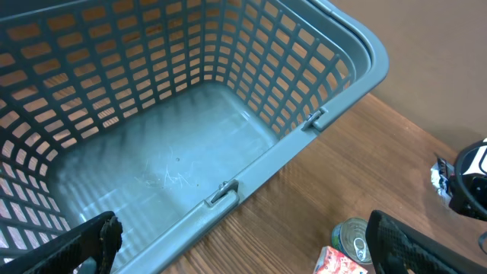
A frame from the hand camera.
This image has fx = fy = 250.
Right now, the red packet at (333, 263) is 36.6 centimeters from the gripper tips.
To be in line with the can at (348, 242), the fingertips should slide 17.6 centimeters right.
Measured left/right from the fingertips, the basket at (170, 94) sits 14.3 centimeters left.
The approach-axis offset between the TCP and the can at (348, 242) is 22.1 centimeters.
The axial distance from the jaws to the basket at (170, 94) is 39.3 centimeters.
